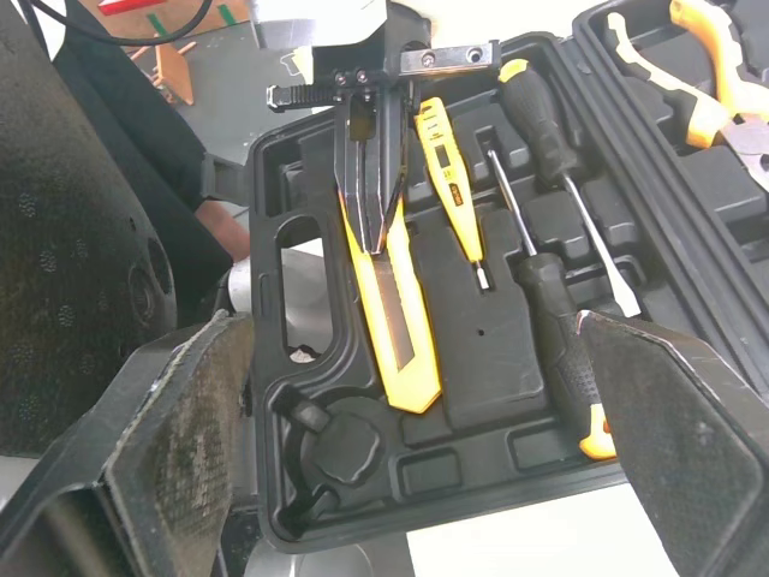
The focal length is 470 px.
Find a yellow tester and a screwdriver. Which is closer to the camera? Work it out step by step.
Yellow tester: pixel (447, 168), depth ≈ 23.2 cm
Screwdriver: pixel (565, 360), depth ≈ 17.7 cm
Compare the depths: 17.7 < 23.2
Answer: screwdriver
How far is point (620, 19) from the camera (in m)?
0.237
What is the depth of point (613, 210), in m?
0.200
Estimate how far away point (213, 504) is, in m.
0.073
